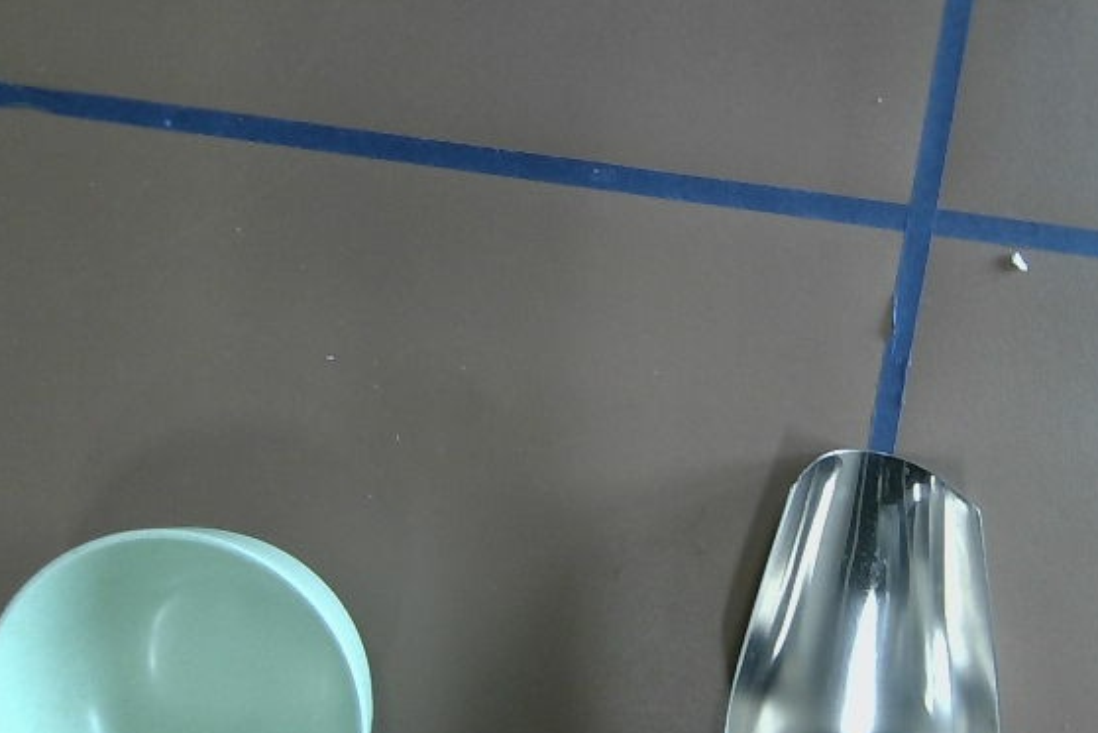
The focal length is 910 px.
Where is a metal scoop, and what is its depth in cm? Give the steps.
Pixel: (861, 680)
Edges: (739, 653), (994, 653)
Span in pixels = 994 - 739 = 255 px
True span ≈ 9.4 cm
Distance = focal length · true span / span in pixels = 910 · 9.4 / 255 = 33.5 cm
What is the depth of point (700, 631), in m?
0.354
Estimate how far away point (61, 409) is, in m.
0.356
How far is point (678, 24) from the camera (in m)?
0.335
